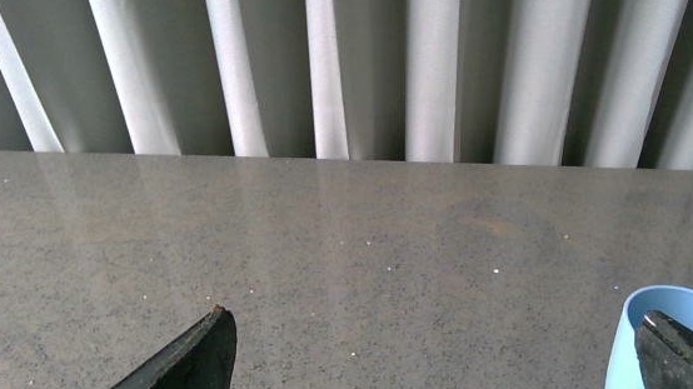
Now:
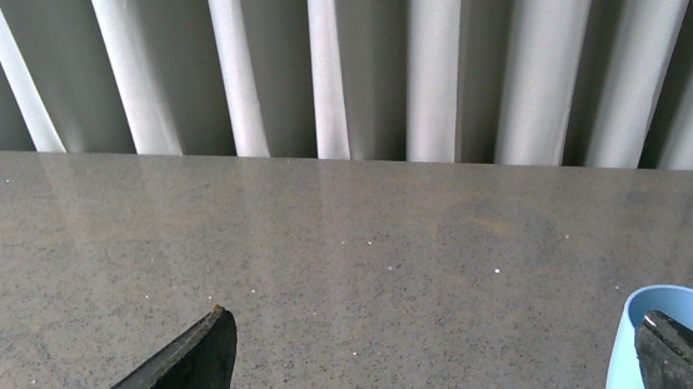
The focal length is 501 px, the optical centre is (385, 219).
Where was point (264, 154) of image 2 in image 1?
[263, 154]
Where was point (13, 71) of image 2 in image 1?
[10, 71]
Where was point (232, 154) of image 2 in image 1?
[230, 154]
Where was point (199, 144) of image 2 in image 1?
[197, 144]
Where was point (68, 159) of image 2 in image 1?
[66, 159]
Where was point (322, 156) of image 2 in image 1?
[320, 156]
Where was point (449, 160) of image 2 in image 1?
[448, 160]
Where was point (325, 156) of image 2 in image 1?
[324, 156]
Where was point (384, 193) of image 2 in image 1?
[383, 193]
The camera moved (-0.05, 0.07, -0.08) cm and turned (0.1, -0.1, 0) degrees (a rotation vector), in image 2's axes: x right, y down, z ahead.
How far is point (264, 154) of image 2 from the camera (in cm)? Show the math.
Match in image 1: (263, 154)
Lens distortion: small
Without the rotation = (263, 154) rotated by (-0.1, 0.1, 0) degrees = (264, 155)
Shift in y = 155 - 154 = 1 px, too small to triangulate
Depth by eye ≈ 72.0 cm
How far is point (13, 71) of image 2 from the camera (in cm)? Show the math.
Match in image 1: (10, 71)
Lens distortion: small
Without the rotation = (10, 71) rotated by (-0.1, 0.1, 0) degrees = (12, 72)
Shift in x = 12 - 13 = -1 px, too small to triangulate
Depth by eye ≈ 66.0 cm
